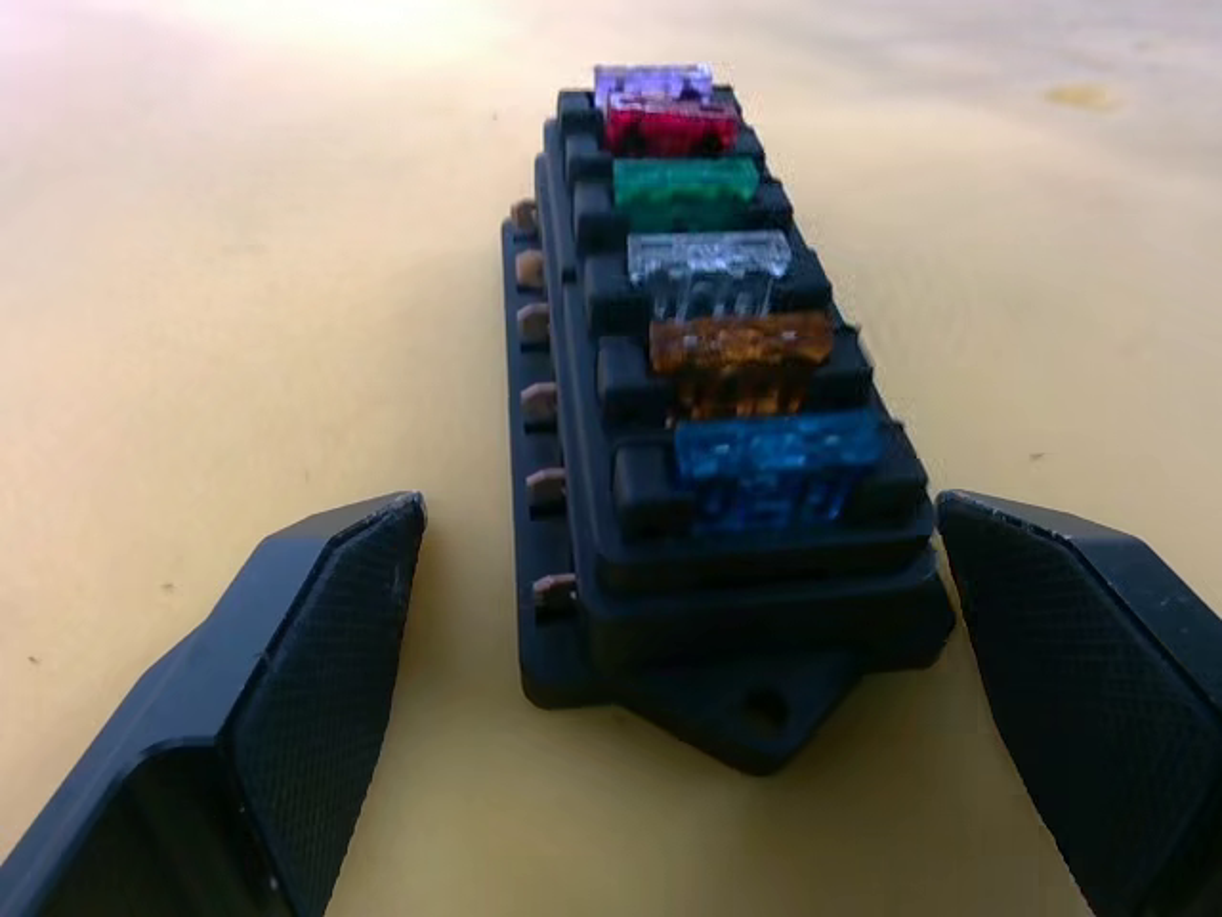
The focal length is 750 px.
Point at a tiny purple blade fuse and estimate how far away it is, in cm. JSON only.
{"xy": [673, 81], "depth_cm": 13.0}
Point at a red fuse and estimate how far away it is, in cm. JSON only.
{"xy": [669, 128], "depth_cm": 12.1}
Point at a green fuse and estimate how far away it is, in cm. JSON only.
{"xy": [669, 195], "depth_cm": 11.1}
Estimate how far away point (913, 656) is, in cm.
9.1
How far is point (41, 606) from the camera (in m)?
0.095
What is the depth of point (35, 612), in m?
0.094
